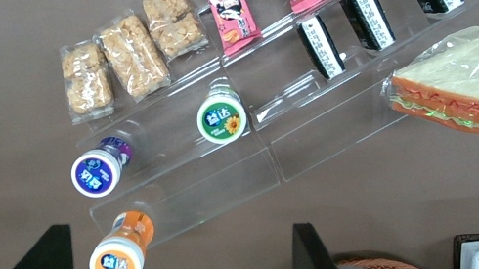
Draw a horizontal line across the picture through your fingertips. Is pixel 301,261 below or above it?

Below.

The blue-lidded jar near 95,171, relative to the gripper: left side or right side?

left

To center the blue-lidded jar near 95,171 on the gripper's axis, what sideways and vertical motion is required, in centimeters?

13 left, 7 down

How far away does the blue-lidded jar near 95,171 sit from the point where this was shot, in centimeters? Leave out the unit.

44

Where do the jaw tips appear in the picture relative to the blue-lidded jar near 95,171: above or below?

Below.

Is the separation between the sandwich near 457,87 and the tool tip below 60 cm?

Yes.

